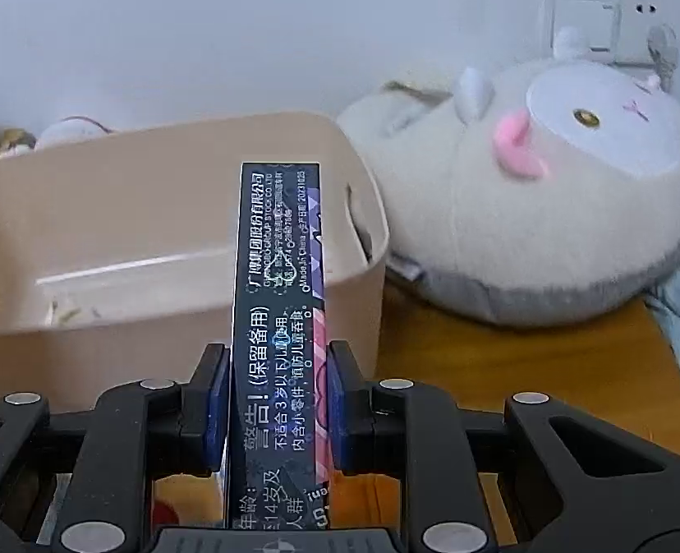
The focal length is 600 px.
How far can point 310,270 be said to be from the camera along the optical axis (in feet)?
0.458

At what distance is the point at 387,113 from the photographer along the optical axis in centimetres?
49.7

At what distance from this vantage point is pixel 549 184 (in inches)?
13.22

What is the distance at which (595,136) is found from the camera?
35.8 centimetres

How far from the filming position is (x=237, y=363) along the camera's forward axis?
12.4 centimetres

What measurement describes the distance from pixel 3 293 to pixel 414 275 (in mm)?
312

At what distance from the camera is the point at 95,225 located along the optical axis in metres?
0.454

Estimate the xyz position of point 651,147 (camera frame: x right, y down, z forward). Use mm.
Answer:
(207, -79, 361)

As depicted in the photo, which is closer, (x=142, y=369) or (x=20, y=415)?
(x=20, y=415)

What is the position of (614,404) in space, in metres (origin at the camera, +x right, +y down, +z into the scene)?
(0.175, 0.083, 0.358)

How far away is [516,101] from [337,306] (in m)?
0.193

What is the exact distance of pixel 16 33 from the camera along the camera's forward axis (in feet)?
1.670

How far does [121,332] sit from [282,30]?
371 millimetres

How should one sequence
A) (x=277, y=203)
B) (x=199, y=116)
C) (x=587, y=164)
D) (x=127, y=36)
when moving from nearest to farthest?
(x=277, y=203), (x=587, y=164), (x=127, y=36), (x=199, y=116)

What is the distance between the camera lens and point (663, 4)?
53.4 centimetres

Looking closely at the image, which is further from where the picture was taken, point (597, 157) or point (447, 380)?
point (447, 380)

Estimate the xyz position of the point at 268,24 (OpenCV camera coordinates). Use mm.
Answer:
(-63, -232, 532)

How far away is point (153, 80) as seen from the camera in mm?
556

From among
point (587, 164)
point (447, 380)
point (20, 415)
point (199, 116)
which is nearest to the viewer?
point (20, 415)

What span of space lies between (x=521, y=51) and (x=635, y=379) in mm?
347

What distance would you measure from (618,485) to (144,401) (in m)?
0.069

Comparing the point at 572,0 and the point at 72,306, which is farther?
the point at 572,0

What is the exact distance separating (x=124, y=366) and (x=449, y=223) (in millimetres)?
200
